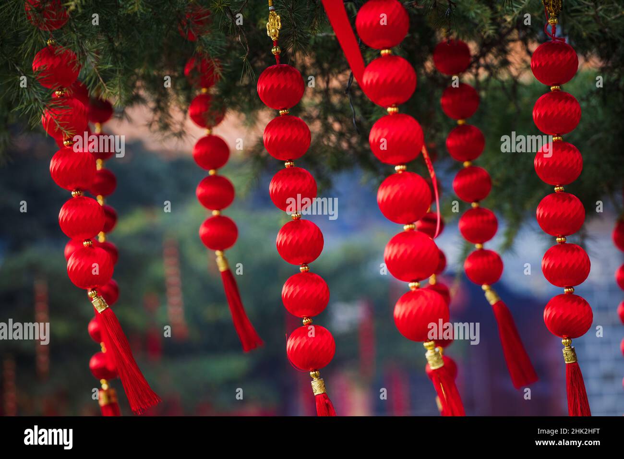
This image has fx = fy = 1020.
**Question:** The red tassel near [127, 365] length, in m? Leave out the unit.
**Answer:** 0.148

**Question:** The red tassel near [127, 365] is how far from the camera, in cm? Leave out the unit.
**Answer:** 123.9

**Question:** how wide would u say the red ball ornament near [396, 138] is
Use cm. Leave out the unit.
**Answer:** 6.1

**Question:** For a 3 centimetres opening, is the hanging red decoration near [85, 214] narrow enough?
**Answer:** No.

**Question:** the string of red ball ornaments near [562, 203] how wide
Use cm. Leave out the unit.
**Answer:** 5.4

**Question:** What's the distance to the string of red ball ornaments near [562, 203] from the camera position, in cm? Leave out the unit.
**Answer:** 125.1

